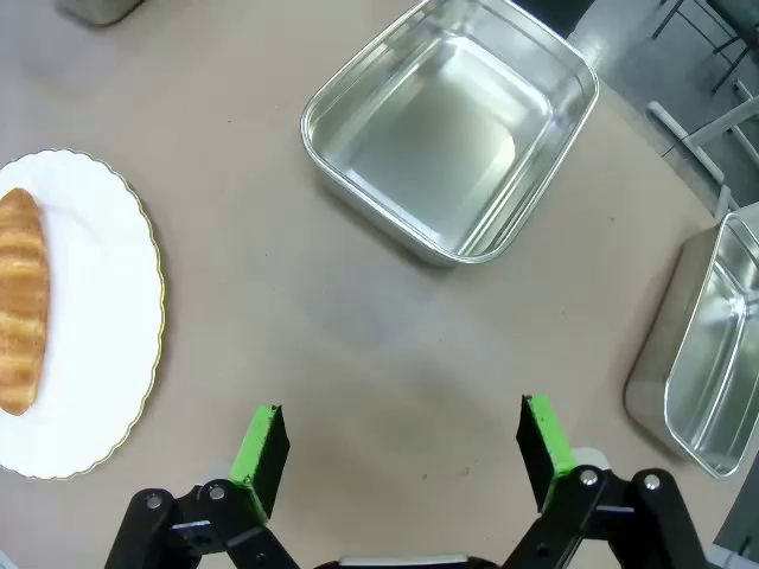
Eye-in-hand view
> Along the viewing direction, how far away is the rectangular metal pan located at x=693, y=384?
28.0 centimeters
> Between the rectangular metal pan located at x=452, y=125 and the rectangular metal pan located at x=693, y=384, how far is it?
28.2 centimeters
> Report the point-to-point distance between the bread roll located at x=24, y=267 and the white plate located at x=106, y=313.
6.4 centimeters
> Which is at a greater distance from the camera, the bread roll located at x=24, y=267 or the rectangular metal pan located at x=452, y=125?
the rectangular metal pan
